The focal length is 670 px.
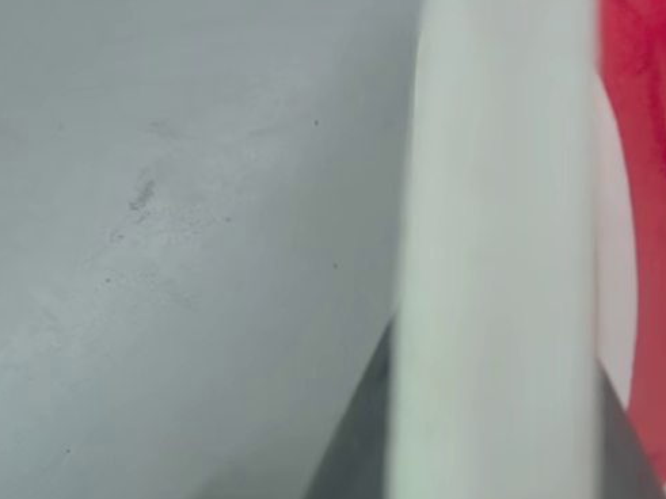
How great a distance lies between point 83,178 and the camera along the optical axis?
40.8 cm

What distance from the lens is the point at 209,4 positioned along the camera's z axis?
1.306ft

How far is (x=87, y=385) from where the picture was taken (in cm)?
41.7

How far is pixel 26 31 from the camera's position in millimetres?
403

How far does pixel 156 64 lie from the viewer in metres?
0.403

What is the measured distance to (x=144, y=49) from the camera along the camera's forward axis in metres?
0.402

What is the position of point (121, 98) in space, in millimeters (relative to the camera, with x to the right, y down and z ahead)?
(-113, -84, 404)

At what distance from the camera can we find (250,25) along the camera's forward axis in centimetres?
39.7

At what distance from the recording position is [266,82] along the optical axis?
39.6cm

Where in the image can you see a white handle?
(491, 44)
